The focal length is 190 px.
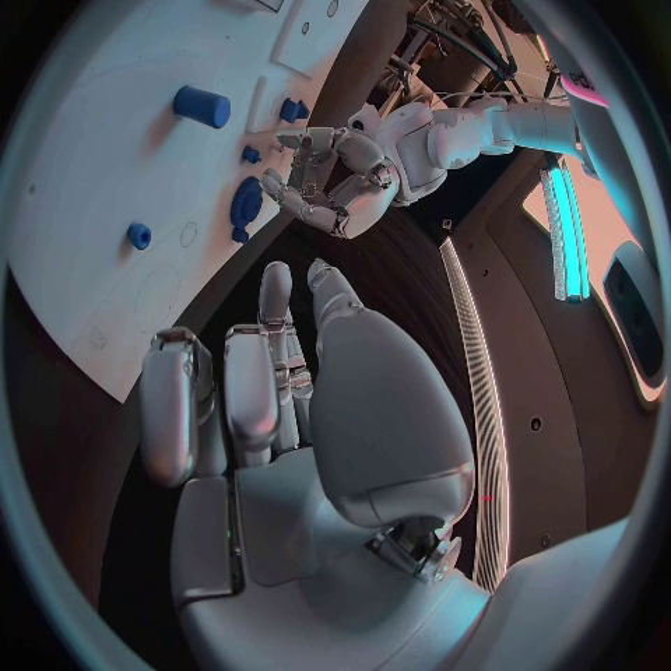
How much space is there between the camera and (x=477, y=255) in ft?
5.762

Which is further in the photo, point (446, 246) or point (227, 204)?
point (446, 246)

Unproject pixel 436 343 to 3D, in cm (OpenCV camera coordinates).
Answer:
(81.7, 5.4, 130.5)

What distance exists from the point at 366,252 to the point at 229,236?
111.6 centimetres

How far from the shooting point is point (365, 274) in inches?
43.77

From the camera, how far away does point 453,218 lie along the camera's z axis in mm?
2177

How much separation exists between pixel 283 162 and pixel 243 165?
0.118 metres

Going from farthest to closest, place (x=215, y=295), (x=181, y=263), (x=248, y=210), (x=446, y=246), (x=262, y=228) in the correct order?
(x=446, y=246) > (x=262, y=228) > (x=215, y=295) > (x=248, y=210) > (x=181, y=263)

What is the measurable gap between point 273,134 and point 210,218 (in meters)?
0.125

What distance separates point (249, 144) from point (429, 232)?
114.40 inches

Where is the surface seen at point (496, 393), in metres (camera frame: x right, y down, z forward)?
(1.315, 0.373, 1.110)

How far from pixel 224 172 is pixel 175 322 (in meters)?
0.160

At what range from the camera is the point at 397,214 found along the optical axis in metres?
1.982

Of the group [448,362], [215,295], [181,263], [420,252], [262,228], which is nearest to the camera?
[181,263]

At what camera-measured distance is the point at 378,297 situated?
3.592ft

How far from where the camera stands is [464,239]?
2.035m

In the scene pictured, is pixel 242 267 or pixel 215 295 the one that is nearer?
pixel 215 295

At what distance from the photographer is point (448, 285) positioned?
2021 mm

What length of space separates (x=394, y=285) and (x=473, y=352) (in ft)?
3.425

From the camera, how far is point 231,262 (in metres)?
0.298

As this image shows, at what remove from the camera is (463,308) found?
1800 mm

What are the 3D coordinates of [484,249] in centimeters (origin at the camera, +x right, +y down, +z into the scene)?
(179.3, -79.0, 166.6)

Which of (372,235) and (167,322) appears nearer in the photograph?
(167,322)
